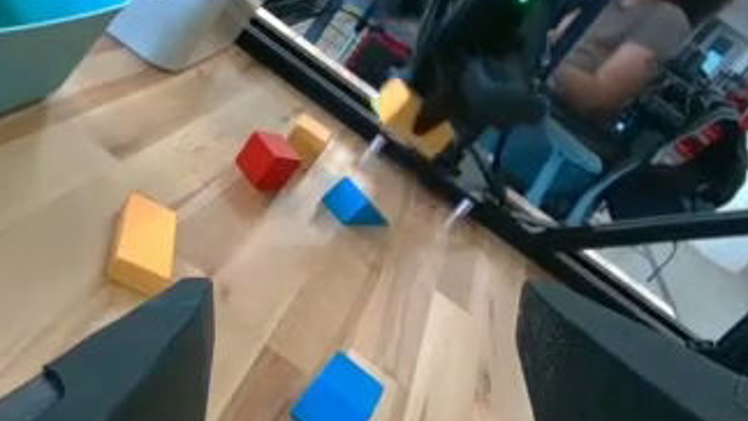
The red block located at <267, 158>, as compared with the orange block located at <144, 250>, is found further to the right in the image.
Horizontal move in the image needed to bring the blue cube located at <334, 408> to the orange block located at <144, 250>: left.
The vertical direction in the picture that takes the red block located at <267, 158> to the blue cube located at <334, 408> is down.
